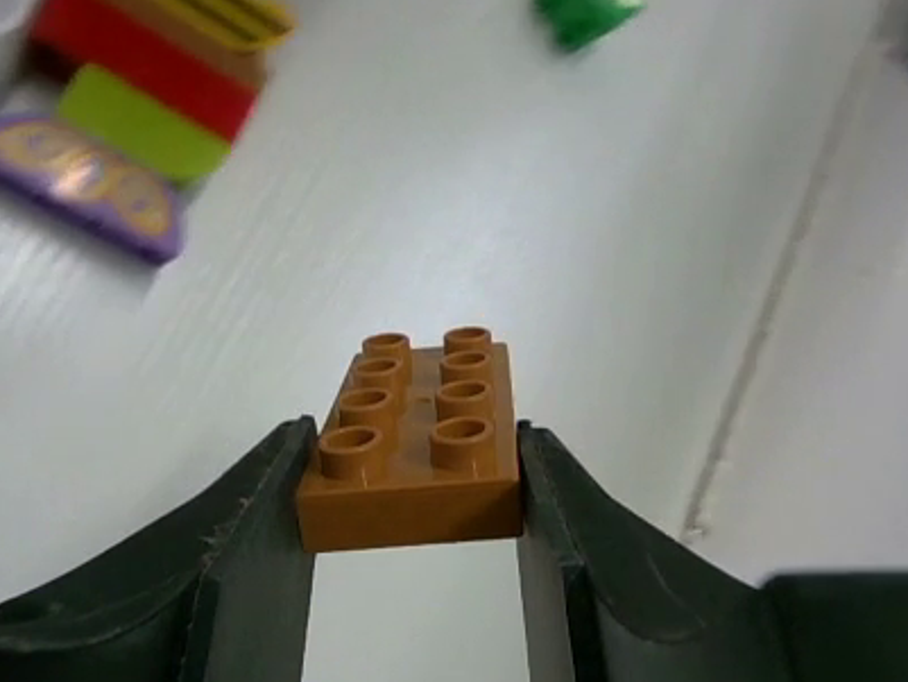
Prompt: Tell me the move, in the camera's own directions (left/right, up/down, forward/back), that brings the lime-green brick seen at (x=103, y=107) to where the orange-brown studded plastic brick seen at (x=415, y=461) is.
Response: 9.5 cm to the right, 8.4 cm down and 12.0 cm back

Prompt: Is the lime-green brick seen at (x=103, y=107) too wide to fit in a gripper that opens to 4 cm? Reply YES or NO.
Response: NO

